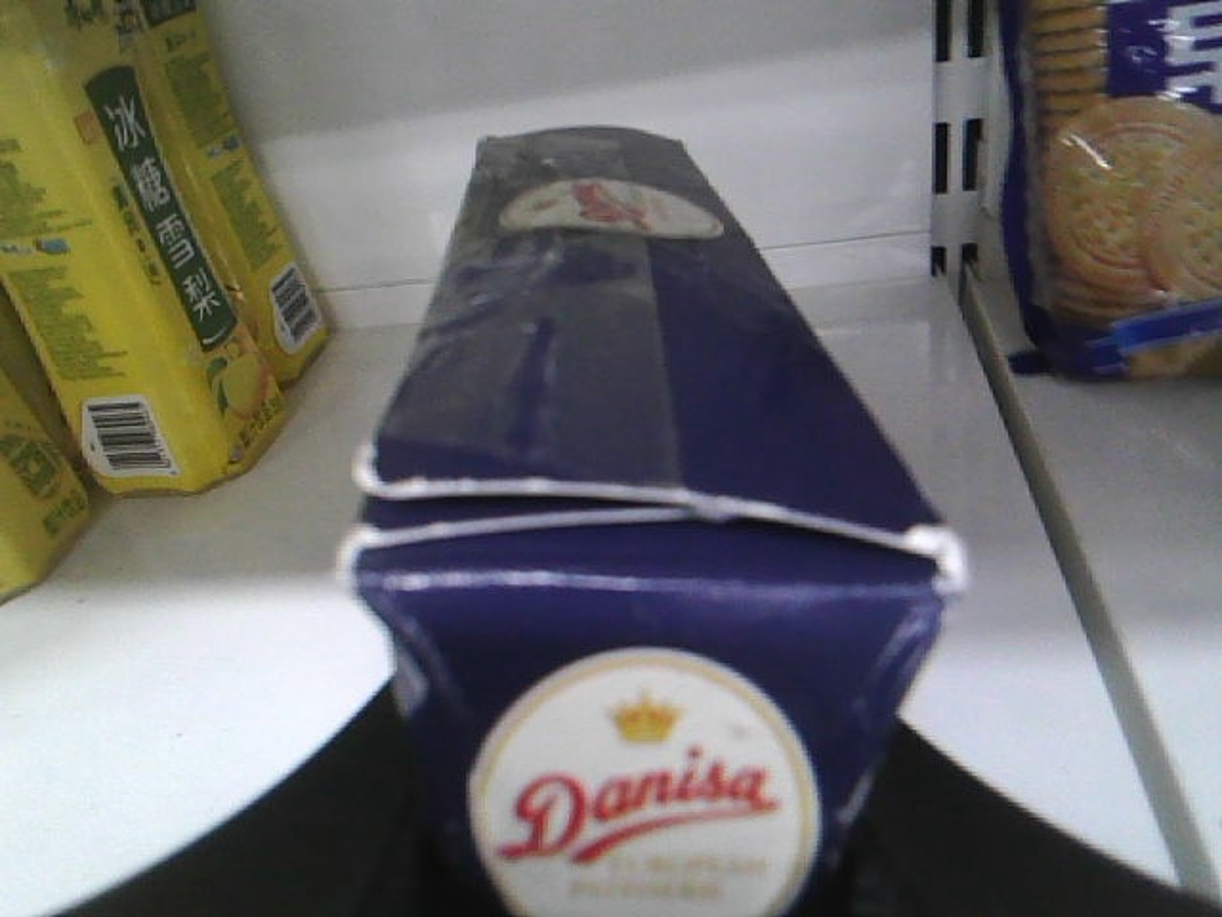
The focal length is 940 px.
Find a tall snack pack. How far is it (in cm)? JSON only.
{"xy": [646, 554], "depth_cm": 6.3}
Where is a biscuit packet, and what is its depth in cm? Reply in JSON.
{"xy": [1114, 180], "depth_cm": 26.7}
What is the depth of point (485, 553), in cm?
6.3
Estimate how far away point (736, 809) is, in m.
0.068
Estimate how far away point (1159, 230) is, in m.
0.265
